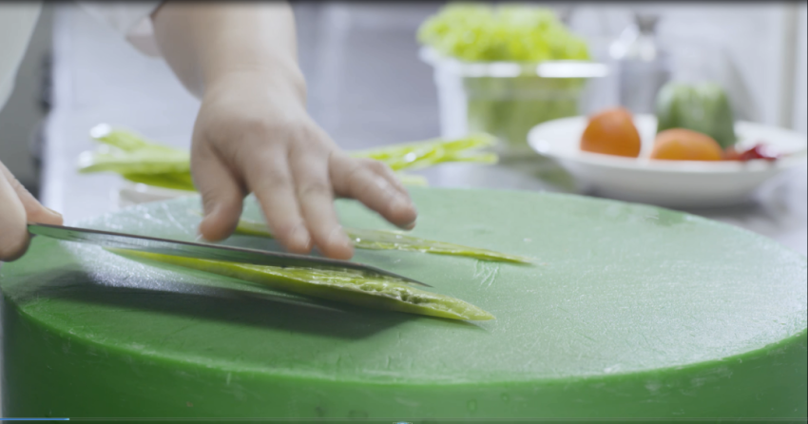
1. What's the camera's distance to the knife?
62 centimeters
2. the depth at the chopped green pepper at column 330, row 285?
62 centimeters
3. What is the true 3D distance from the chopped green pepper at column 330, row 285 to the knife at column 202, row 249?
7 centimeters
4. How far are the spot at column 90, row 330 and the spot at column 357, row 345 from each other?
14 centimeters
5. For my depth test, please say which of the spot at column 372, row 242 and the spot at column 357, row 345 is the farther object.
The spot at column 372, row 242
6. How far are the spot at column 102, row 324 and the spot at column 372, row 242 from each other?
18 centimeters
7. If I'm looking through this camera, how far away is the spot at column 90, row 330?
60 centimeters
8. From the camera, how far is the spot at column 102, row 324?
61 centimeters
